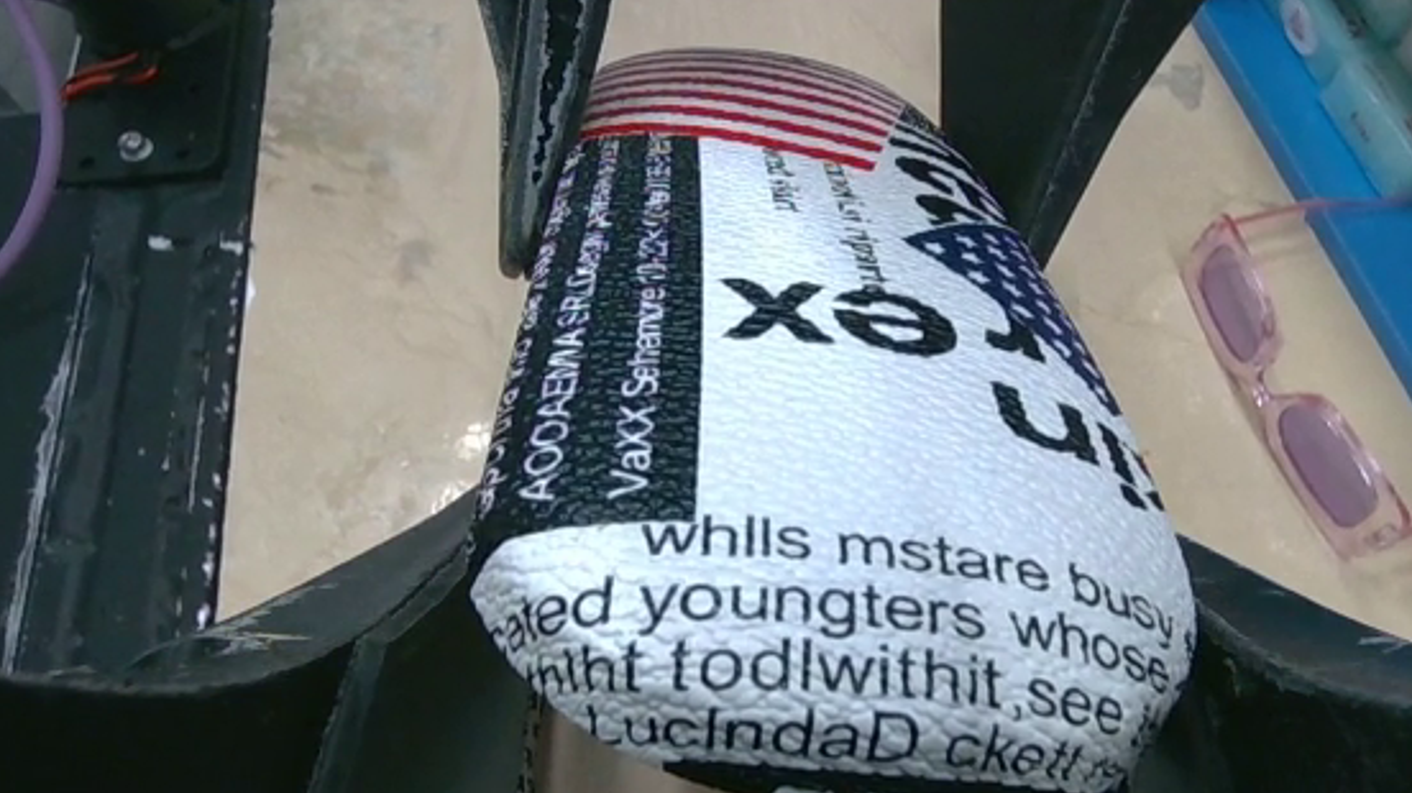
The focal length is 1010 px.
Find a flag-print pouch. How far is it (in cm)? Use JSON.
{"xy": [835, 592], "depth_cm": 6.9}
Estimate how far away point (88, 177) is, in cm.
43.6
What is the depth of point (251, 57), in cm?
48.7
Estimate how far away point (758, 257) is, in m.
0.097
